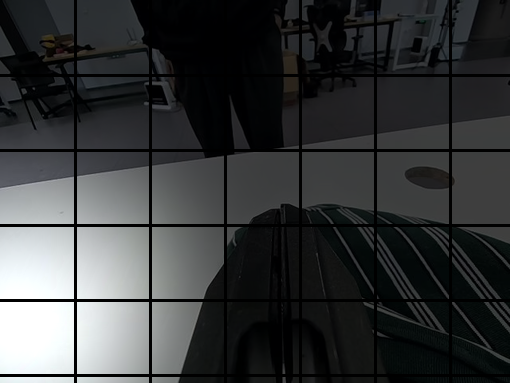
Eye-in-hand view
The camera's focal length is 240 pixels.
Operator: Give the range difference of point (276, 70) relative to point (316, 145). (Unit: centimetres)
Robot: 42.8
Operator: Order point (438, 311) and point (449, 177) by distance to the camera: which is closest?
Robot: point (438, 311)
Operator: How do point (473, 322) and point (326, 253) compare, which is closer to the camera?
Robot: point (326, 253)
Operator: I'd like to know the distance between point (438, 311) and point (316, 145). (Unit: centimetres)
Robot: 31.5
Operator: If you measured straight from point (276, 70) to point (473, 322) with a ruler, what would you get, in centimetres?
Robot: 88.4
